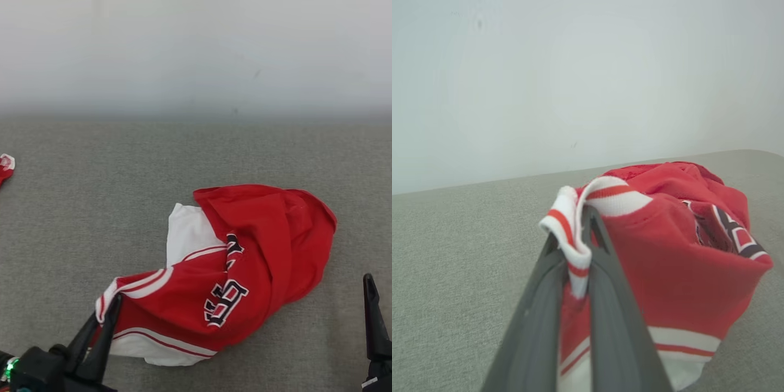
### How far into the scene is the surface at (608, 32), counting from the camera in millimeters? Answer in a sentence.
The distance from the camera to the surface at (608, 32) comes out to 591 millimetres.

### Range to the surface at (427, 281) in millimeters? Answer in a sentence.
The distance from the camera to the surface at (427, 281) comes out to 245 millimetres.

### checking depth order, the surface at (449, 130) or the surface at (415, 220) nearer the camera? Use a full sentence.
Comparing the surface at (449, 130) with the surface at (415, 220), the nearer to the camera is the surface at (415, 220).

